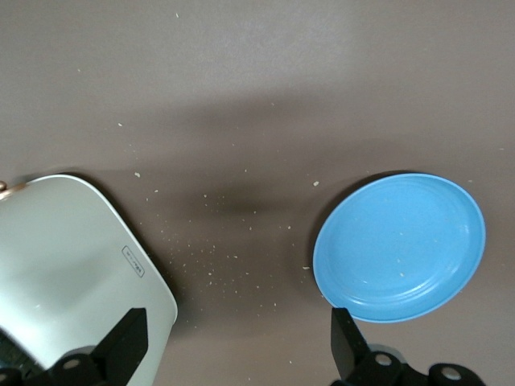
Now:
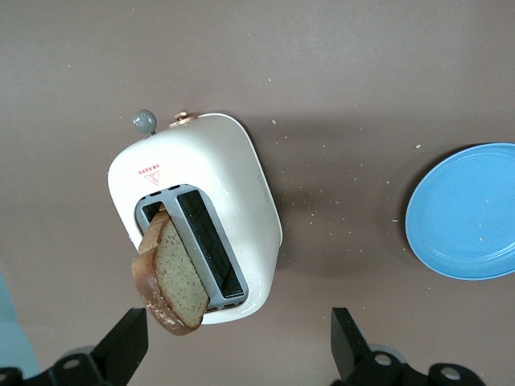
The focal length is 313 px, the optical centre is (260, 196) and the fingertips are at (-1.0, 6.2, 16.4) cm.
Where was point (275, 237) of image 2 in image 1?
[165, 314]
